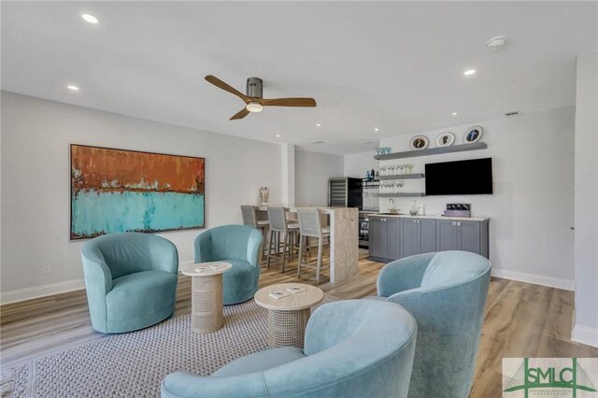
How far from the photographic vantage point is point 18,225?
3.44 metres

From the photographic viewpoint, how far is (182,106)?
3.92 m

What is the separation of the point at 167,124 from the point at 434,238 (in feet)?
16.2

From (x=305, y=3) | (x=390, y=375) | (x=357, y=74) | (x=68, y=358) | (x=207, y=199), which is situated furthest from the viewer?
(x=207, y=199)

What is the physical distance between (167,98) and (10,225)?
244cm

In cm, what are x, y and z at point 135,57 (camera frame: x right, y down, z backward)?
(-151, -131, -257)

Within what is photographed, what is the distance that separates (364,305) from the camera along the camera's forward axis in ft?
4.01

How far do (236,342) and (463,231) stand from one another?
3.77 metres

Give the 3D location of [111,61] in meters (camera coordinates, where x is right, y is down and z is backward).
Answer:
(-1.77, -1.30, -2.64)

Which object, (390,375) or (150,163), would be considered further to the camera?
(150,163)

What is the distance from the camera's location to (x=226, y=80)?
3051mm

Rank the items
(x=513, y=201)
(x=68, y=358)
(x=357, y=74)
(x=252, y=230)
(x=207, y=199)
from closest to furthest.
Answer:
(x=68, y=358)
(x=357, y=74)
(x=252, y=230)
(x=513, y=201)
(x=207, y=199)

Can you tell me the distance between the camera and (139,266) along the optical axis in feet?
10.3

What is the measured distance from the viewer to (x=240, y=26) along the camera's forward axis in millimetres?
2102

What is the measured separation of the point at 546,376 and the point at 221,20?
11.5ft

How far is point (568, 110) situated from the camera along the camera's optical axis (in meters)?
3.88

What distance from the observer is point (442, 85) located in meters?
3.17

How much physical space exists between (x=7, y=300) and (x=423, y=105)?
580 centimetres

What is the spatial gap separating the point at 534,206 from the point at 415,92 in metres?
2.65

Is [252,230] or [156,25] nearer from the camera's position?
[156,25]

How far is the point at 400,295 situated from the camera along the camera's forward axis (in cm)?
140

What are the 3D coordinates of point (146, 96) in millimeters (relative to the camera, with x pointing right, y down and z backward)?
(-1936, -1296, -3531)

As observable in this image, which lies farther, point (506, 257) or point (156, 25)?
point (506, 257)
